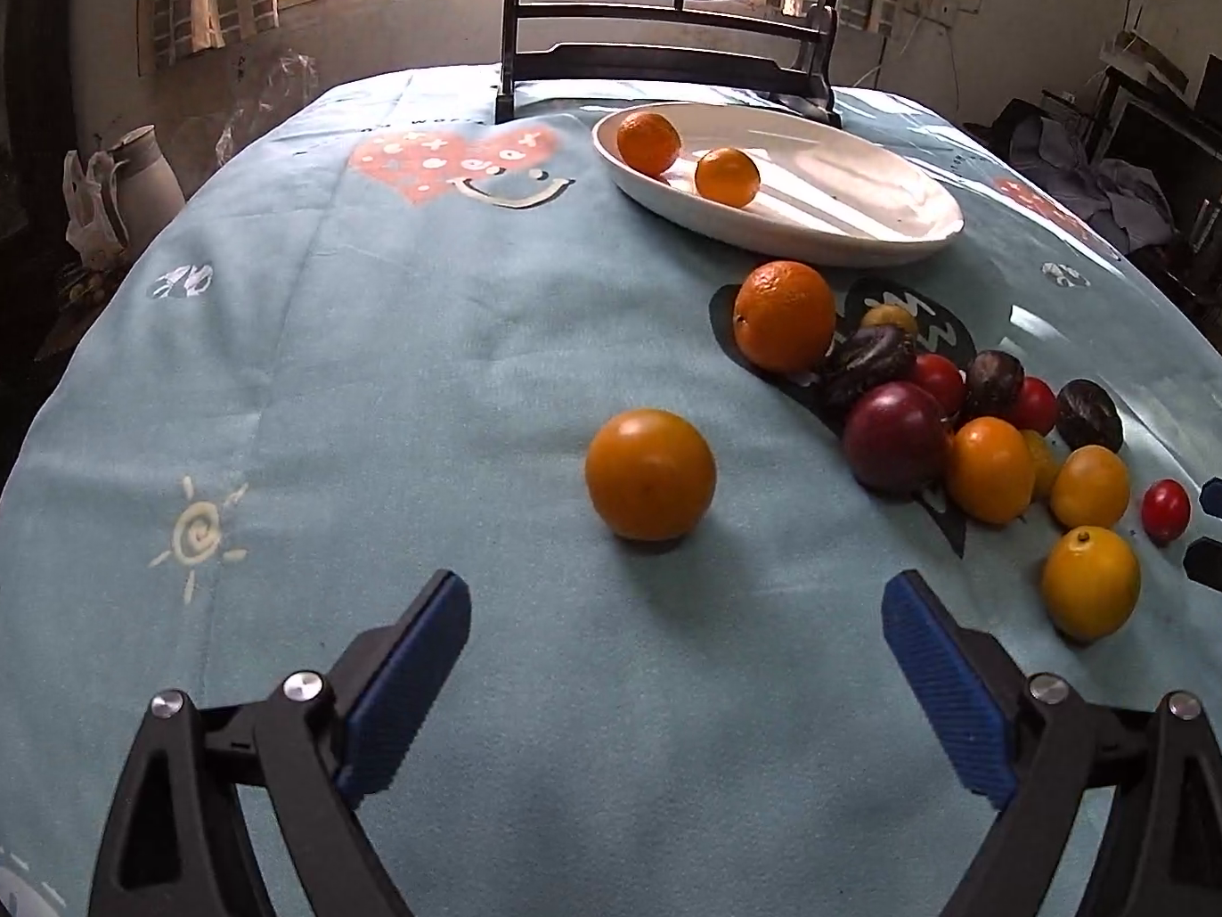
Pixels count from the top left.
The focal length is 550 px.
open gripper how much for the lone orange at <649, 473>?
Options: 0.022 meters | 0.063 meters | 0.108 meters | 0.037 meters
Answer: 0.037 meters
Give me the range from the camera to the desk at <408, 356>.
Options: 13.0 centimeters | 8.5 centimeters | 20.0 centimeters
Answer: 20.0 centimeters
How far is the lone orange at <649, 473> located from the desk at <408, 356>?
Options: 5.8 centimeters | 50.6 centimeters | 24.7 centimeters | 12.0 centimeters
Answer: 12.0 centimeters
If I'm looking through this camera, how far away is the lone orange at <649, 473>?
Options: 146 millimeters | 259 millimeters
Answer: 146 millimeters
